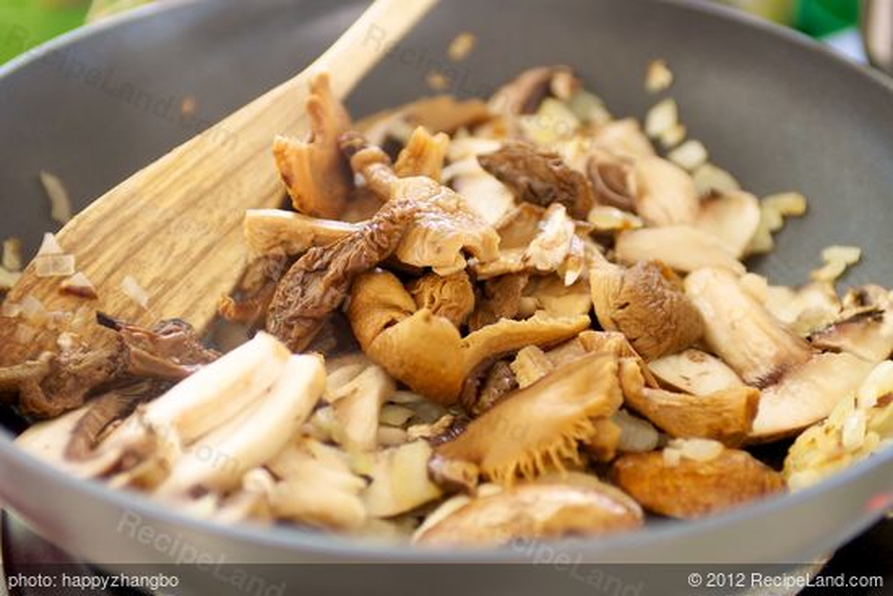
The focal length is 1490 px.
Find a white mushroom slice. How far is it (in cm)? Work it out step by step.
Position in the image: (250, 432)
Edges: (163, 497), (323, 371)
Size in pixels = √((323 - 163)² + (497 - 371)²) = 204 px
Physical size ≈ 4.2 cm
Distance from the camera = focal length × physical size / size in pixels = 1490 × 4.2 / 204 = 30.7 cm
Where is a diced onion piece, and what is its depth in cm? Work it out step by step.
Position in the image: (57, 197)
Edges: (47, 172), (65, 223)
Size in pixels = √((65 - 47)² + (223 - 172)²) = 54 px
Physical size ≈ 1.4 cm
Distance from the camera = focal length × physical size / size in pixels = 1490 × 1.4 / 54 = 38.6 cm
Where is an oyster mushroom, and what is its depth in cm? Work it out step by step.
Position in the image: (427, 330)
Edges: (351, 325), (586, 327)
Size in pixels = √((586 - 351)² + (327 - 325)²) = 235 px
Physical size ≈ 5.4 cm
Distance from the camera = focal length × physical size / size in pixels = 1490 × 5.4 / 235 = 34.2 cm
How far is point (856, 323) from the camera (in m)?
0.37
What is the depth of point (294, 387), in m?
0.32
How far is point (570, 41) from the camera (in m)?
0.46
